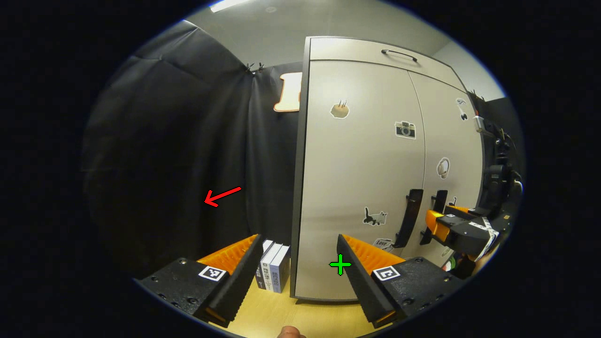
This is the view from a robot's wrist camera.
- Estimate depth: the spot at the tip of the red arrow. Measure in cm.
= 42
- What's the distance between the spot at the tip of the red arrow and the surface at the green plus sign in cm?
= 45
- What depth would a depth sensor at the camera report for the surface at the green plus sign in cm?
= 26
